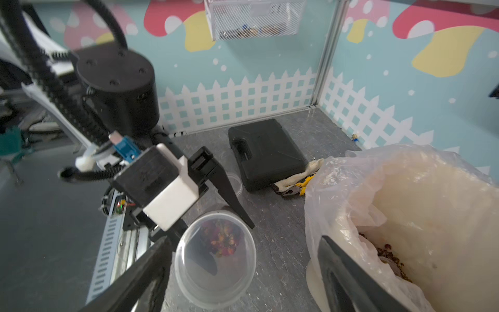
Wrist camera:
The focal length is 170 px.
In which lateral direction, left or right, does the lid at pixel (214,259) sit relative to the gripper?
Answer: left
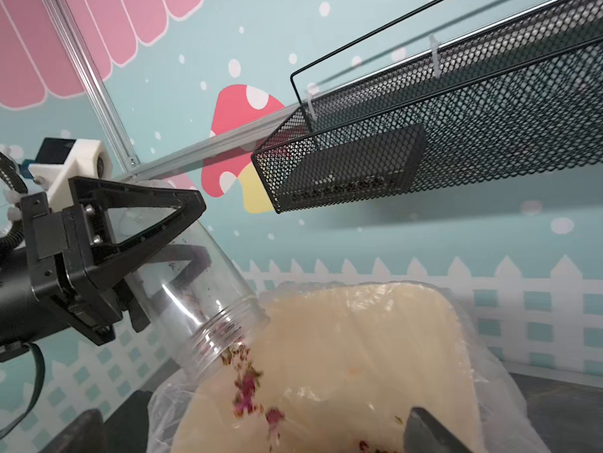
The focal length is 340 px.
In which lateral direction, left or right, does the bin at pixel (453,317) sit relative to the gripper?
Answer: right
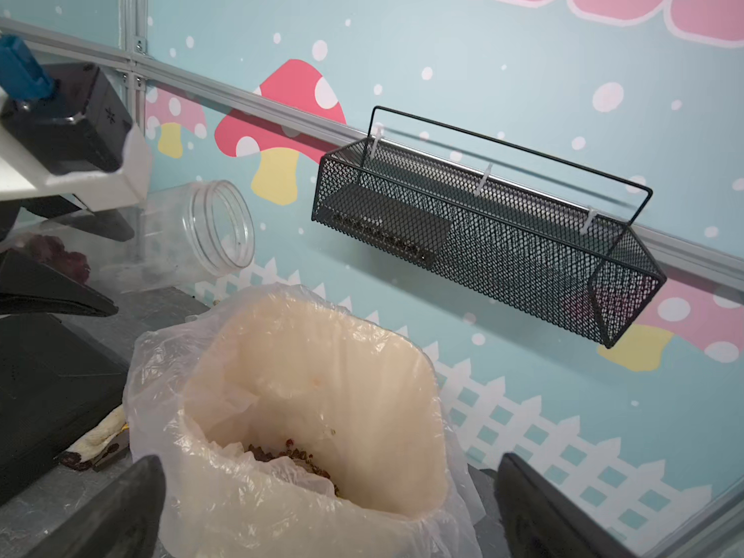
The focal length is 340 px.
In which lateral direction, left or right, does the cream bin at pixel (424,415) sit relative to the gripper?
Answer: right
